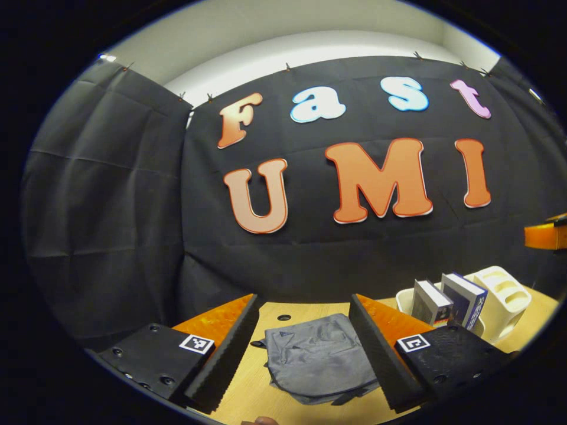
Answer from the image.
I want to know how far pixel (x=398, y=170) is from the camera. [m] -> 0.563 meters
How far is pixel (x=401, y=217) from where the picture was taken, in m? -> 0.580 meters
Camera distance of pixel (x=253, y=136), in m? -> 0.770 meters
